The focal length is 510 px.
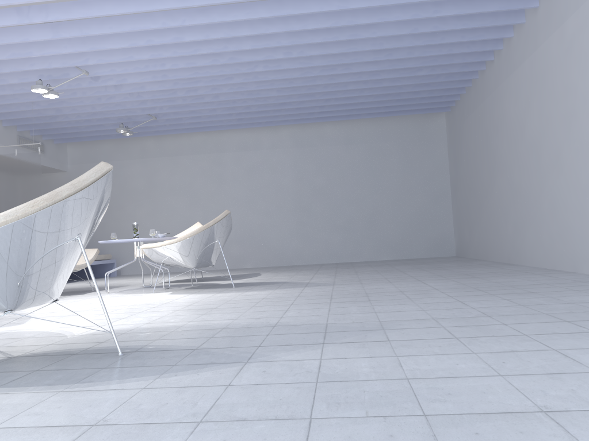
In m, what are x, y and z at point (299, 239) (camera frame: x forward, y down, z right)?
(9.17, 0.35, 0.09)

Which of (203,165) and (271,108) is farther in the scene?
(203,165)

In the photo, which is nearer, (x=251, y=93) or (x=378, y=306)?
(x=378, y=306)

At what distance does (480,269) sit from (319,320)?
333cm

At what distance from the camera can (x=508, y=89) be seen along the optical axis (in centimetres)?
569

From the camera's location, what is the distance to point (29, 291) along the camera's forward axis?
185cm

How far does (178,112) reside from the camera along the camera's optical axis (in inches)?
312

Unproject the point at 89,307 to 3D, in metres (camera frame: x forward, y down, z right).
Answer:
(3.88, 0.66, -1.56)

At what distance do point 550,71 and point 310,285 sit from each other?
9.50 feet

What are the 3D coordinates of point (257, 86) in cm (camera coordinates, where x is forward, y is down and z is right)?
(674, -177, -49)

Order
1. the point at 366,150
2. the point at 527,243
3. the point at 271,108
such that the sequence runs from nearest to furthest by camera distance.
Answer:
the point at 527,243 → the point at 271,108 → the point at 366,150

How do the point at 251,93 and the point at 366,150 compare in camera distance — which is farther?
the point at 366,150

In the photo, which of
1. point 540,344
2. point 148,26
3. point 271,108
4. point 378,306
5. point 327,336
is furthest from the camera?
point 271,108

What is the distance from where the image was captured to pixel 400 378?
1.42m

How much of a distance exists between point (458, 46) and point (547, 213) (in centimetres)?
221

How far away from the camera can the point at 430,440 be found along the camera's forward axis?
975mm

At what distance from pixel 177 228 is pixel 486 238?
17.6 ft

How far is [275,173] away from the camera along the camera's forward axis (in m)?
9.25

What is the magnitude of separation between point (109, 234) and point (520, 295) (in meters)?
8.04

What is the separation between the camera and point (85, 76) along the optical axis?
19.2 ft

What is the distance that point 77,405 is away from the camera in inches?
52.9

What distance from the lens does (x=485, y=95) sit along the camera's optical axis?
258 inches

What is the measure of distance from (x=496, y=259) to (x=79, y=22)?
5.48 metres
